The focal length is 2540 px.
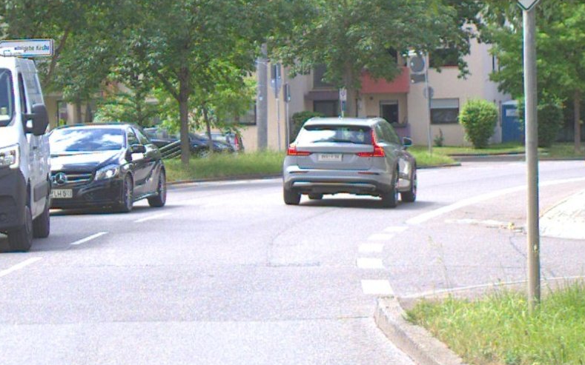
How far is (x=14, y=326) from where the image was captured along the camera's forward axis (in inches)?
736

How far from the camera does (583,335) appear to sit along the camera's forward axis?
14.9m

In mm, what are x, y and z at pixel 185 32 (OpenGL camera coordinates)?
(-2429, 3382, -57770)

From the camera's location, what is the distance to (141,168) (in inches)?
1552

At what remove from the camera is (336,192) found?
135ft

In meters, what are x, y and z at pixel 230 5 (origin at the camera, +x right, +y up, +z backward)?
(-1.58, 4.54, -65.58)

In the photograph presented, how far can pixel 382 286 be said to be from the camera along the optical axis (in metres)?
22.7

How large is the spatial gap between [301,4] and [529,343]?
52775 millimetres

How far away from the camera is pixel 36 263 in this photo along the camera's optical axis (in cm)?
2568

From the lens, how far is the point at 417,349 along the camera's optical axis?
641 inches

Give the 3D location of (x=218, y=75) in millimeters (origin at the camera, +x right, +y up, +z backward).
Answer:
(-2091, 2986, -71700)

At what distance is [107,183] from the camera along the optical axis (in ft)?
128

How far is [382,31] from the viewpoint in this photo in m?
79.7
